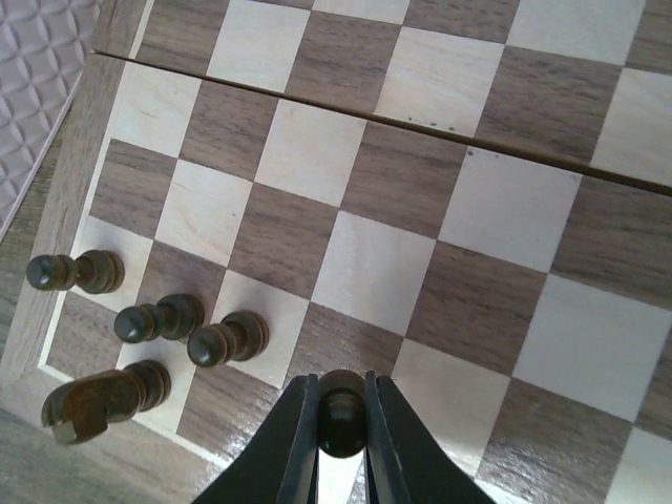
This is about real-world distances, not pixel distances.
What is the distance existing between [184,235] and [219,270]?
0.02 meters

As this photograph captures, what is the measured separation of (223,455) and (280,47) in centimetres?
13.5

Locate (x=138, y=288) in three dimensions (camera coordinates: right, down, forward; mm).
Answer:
(-70, 13, 145)

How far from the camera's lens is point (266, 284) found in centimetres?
13.2

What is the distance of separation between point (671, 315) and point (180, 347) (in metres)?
0.14

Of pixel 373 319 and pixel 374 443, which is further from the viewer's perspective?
pixel 373 319

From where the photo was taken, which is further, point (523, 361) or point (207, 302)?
point (207, 302)

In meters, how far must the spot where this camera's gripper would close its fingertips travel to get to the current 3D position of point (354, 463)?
0.04

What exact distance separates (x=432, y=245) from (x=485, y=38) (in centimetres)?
6.1

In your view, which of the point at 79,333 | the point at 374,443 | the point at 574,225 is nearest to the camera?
the point at 374,443

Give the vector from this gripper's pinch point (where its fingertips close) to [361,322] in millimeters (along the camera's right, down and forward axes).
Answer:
(7, -13, 28)

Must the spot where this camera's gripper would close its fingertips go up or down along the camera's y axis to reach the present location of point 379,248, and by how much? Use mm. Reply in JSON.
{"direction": "up", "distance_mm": 36}

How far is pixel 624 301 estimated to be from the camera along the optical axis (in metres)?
0.10

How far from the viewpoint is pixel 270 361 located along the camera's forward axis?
0.428 ft

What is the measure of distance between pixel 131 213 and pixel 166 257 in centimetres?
2.2

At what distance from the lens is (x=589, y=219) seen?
108mm

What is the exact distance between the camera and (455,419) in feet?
0.38

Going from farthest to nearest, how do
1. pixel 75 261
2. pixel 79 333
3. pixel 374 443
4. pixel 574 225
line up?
pixel 79 333 > pixel 75 261 > pixel 574 225 > pixel 374 443

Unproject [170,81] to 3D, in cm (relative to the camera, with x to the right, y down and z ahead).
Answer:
(-5.8, -6.1, 14.4)

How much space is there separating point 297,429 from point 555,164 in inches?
3.77

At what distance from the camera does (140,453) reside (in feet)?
0.47

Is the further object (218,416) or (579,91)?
(218,416)

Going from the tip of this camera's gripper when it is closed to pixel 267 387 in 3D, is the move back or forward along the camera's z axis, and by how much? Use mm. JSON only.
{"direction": "forward", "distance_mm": 35}

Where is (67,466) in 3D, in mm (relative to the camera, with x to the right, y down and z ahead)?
(-119, 96, 181)

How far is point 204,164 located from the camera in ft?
0.46

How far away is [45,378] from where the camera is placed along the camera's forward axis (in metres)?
0.15

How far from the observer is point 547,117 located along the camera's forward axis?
0.365ft
